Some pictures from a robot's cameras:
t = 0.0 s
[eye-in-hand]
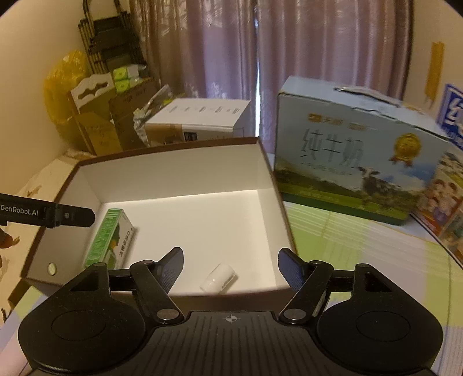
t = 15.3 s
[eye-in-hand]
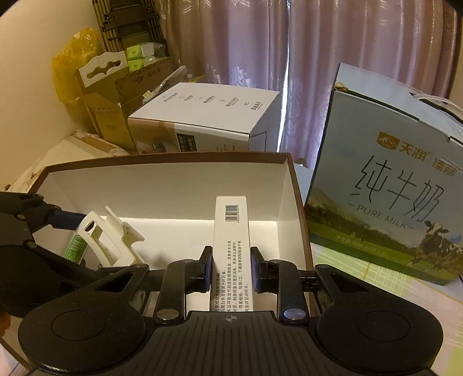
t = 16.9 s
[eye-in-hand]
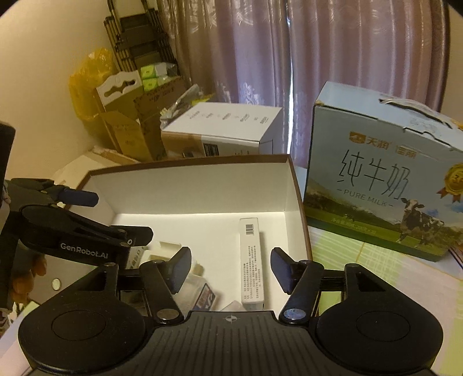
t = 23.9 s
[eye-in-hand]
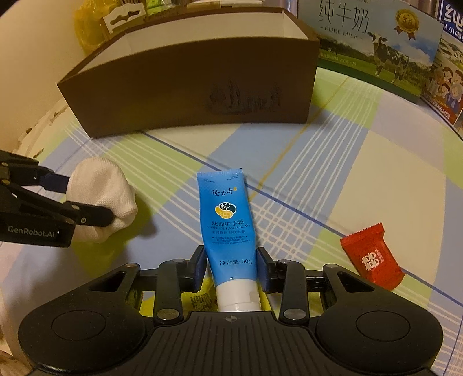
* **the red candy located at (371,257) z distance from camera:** 14.7 centimeters
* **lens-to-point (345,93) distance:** 29.8 centimeters
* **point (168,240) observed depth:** 19.5 centimeters
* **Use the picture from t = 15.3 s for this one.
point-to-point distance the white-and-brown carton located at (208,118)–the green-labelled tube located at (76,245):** 22.5 centimeters
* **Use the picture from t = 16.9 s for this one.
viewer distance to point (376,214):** 25.1 centimeters
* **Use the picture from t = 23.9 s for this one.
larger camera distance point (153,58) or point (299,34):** point (299,34)
